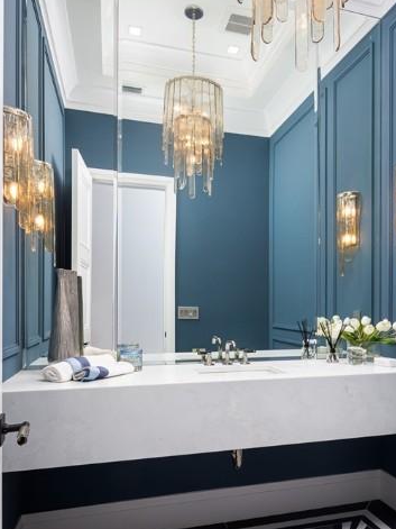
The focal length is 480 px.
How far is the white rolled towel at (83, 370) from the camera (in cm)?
188.5
